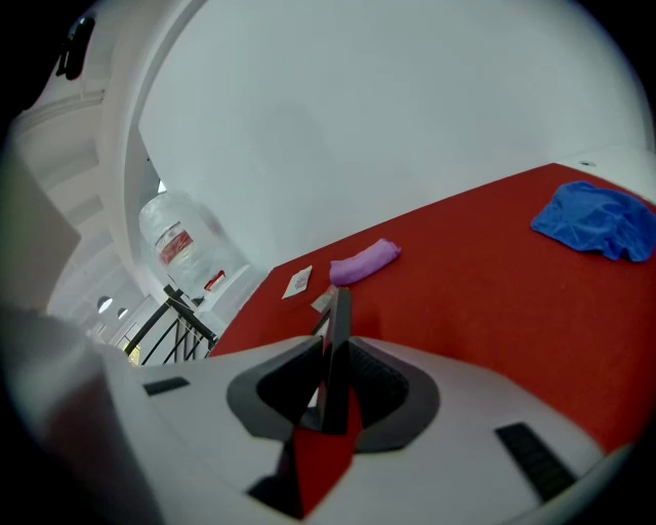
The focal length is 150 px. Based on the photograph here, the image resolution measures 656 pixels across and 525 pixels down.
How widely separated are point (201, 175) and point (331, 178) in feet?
1.987

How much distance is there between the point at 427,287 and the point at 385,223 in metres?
0.300

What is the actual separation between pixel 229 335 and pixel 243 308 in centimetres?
12.7

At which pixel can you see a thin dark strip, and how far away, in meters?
[337,317], 0.131 meters

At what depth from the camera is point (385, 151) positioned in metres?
0.354

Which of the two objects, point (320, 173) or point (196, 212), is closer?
point (320, 173)

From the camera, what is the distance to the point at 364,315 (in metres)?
0.225

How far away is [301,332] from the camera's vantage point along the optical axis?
0.866ft

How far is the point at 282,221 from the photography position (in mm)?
561

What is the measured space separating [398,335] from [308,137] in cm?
51.9

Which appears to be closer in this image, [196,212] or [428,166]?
[428,166]

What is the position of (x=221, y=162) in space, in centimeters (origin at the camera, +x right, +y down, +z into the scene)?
(-42.9, -38.8, 47.1)

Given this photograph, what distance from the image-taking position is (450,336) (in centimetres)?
13.2

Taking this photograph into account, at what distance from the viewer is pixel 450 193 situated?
360mm

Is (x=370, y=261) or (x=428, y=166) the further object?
(x=428, y=166)

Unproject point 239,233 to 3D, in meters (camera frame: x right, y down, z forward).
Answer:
(-0.422, -0.129, 0.644)

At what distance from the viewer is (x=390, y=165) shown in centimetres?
37.2

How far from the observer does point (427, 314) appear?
6.65 inches
